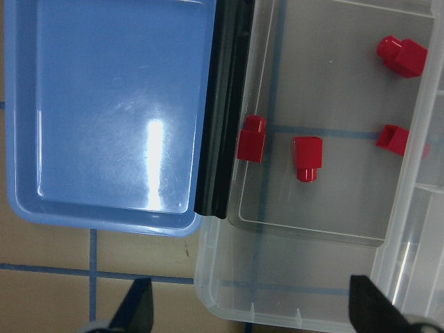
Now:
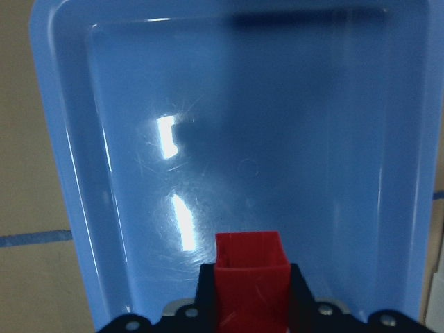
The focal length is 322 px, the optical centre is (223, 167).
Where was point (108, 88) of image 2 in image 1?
[45, 20]
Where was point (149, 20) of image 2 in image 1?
out of view
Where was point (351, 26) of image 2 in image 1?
[183, 11]
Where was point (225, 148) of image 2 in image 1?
[106, 68]
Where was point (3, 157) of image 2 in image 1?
out of view
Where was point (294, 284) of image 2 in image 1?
on the gripper
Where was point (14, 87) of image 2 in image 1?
out of view
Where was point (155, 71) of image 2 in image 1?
[72, 15]
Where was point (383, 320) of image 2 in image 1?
on the gripper
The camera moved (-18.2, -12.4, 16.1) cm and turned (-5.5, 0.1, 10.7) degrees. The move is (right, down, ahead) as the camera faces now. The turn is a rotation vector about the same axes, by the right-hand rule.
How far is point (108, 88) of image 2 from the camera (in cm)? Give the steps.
Same point in image 1: (45, 20)
Lens distortion: small
Without the rotation = (45, 20) rotated by (5.5, -0.1, -10.7) degrees = (8, 19)
Parallax in x = 8 - 108 = -100 px
Pixels from centre = 8 - 223 = -215 px
Depth = (focal length · move right - pixels from centre · move ahead) / parallax = (322 · (-18.2) - (-215) · 16.1) / (-100) = (-5860.4 - (-3461.5)) / (-100) = -2398.9 / (-100) = 24.0 cm
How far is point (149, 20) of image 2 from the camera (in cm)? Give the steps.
Same point in image 1: out of view, so can't triangulate
Estimated depth ≈ 22.0 cm
